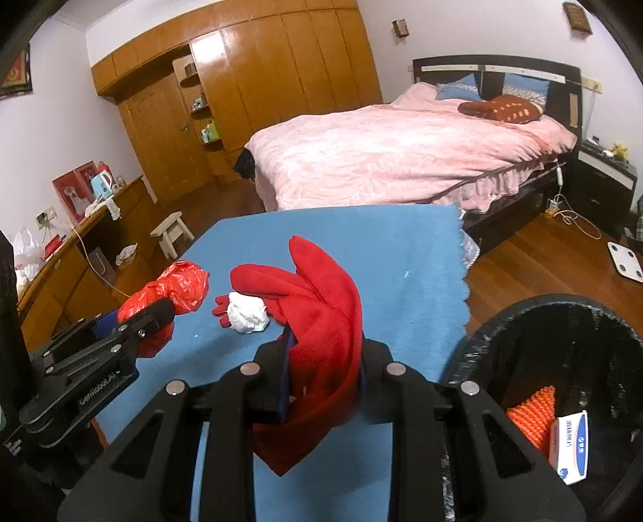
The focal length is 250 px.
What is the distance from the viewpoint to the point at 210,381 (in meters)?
0.26

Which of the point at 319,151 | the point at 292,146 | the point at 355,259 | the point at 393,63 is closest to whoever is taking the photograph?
the point at 355,259

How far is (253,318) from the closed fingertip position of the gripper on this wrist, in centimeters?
18.5

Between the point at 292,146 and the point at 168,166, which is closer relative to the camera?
the point at 292,146

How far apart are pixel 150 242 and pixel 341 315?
2.14 m

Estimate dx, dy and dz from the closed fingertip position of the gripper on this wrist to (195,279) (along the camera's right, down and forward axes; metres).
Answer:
(-0.098, -0.024, 0.041)

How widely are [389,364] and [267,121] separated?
10.479 feet

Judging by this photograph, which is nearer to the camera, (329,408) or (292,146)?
(329,408)

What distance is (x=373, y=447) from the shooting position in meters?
0.17

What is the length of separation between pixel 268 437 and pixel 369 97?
12.281 ft

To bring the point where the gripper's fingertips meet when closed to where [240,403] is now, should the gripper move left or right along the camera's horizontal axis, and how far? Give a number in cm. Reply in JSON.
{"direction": "left", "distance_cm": 2.5}

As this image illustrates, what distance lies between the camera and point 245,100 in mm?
2376

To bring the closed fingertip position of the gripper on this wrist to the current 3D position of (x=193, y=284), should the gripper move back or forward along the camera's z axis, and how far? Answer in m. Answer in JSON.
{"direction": "forward", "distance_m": 0.038}

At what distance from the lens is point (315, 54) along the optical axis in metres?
2.29

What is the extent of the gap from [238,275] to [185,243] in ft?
6.58

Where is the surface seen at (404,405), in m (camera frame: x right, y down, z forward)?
(0.023, 0.041, 0.059)

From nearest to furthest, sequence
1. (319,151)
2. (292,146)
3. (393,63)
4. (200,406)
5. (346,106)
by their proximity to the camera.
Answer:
(200,406), (319,151), (292,146), (393,63), (346,106)

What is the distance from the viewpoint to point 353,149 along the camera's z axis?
70.9 cm

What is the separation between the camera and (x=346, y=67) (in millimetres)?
2508

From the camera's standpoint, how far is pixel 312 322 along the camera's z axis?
0.339 ft

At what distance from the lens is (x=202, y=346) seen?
306mm

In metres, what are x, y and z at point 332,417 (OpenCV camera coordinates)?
(0.004, 0.064, 0.087)

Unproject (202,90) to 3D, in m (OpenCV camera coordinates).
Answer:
(-1.511, -2.166, 2.251)

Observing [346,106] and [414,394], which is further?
[346,106]

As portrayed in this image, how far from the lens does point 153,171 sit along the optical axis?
9.234 ft

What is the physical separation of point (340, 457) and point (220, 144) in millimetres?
3370

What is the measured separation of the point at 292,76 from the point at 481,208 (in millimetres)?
2832
